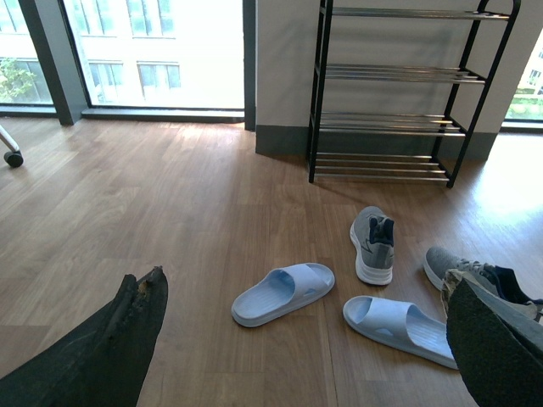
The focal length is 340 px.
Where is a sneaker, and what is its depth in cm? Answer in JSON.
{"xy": [372, 228], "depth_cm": 74.0}
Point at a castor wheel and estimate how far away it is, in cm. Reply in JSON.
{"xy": [13, 158], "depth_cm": 127.5}
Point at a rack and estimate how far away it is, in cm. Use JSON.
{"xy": [421, 167], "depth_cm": 120.6}
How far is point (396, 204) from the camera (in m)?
1.01
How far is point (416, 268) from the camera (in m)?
0.81
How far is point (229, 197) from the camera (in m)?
1.07
